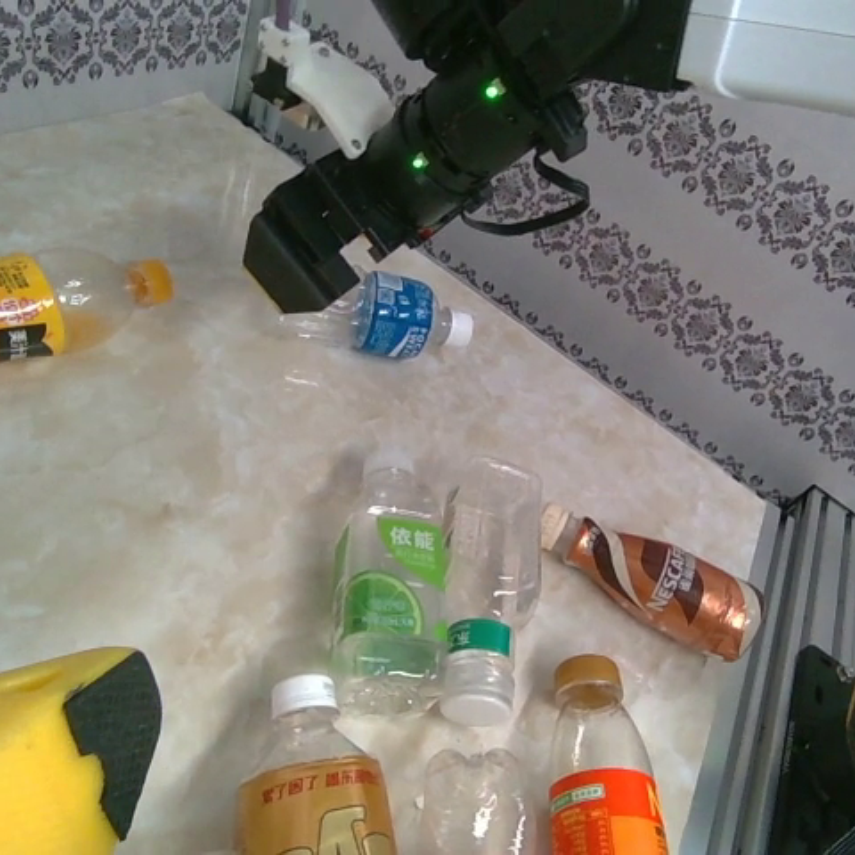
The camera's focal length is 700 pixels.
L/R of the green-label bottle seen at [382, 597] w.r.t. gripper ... Left.
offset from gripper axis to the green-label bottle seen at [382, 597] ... Left 2.5 in, then down 6.5 in.
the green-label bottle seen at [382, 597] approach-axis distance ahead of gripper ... 8.7 in.
